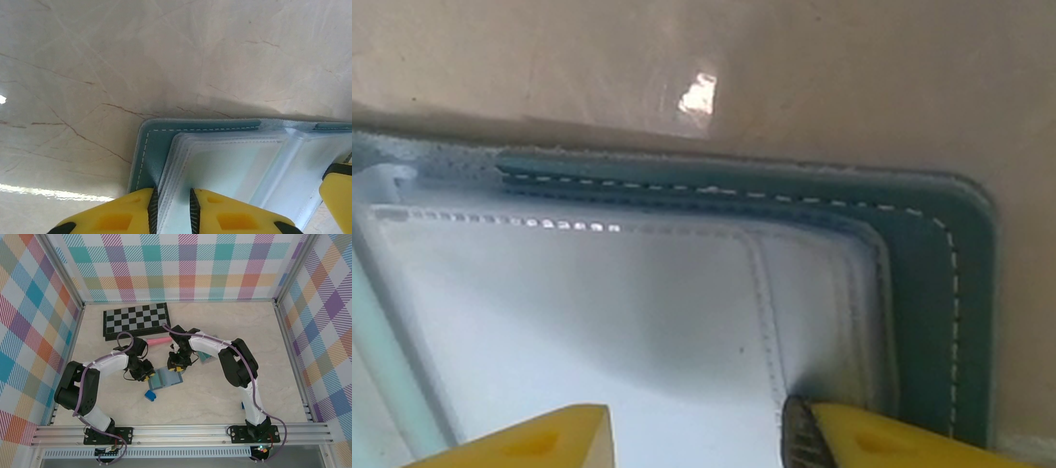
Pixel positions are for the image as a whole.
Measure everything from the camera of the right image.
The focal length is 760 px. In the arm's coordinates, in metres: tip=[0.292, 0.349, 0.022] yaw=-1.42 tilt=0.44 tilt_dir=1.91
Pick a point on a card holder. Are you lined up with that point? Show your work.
Card holder: pixel (626, 290)
Where the gripper would land: (716, 423)
Error right in the image: about -0.011 m
Error up in the image: about 0.018 m
Image right, in the arm's axes = (cos(yaw), sin(yaw)) = (cos(-1.42), sin(-1.42)) = (0.150, -0.989)
Image up, in the arm's axes = (-sin(yaw), cos(yaw)) = (0.989, 0.150)
Move = error right * image right + error up * image up = -0.011 * (0.150, -0.989) + 0.018 * (0.989, 0.150) = (0.016, 0.014) m
Goal = tip + move = (0.292, 0.349) + (0.016, 0.014) = (0.308, 0.363) m
Distance to move = sqrt(0.016^2 + 0.014^2) = 0.021 m
Lined up (within 0.02 m)? 0.021 >= 0.02, so no
